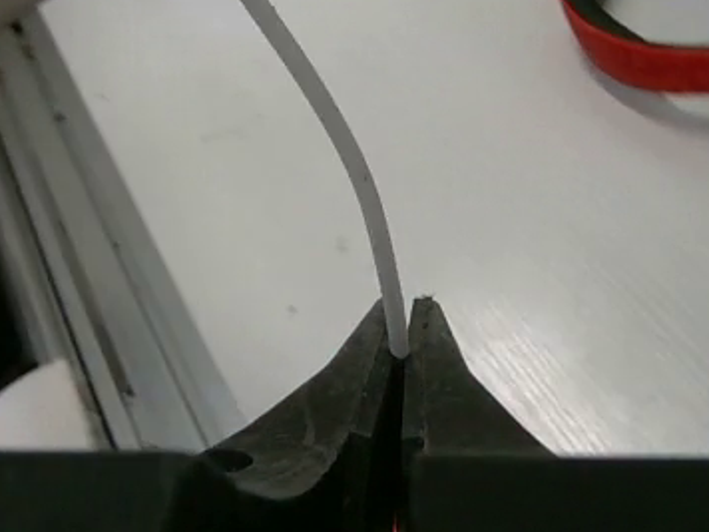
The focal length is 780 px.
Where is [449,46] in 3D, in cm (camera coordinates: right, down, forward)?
(5.4, -12.4, 43.5)

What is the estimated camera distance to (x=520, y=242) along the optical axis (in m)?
0.355

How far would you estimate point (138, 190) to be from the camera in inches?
18.78

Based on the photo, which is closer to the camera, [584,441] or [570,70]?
[584,441]

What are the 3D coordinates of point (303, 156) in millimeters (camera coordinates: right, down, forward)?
(-28, -61, 437)

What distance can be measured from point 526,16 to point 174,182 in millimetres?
224

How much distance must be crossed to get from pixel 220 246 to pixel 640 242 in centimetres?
21.8

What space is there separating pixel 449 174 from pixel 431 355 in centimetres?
28.7

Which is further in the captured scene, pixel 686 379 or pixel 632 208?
pixel 632 208

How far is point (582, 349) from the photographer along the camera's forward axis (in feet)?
1.044

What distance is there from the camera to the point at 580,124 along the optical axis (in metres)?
0.374

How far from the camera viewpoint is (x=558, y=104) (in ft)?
1.262

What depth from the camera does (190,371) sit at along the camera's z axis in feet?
1.300

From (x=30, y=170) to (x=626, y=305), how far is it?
0.405 metres

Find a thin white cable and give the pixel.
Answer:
(291, 66)

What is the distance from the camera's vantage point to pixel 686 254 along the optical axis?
1.048ft

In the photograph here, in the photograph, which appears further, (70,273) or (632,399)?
(70,273)

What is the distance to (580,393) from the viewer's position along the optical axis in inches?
12.19
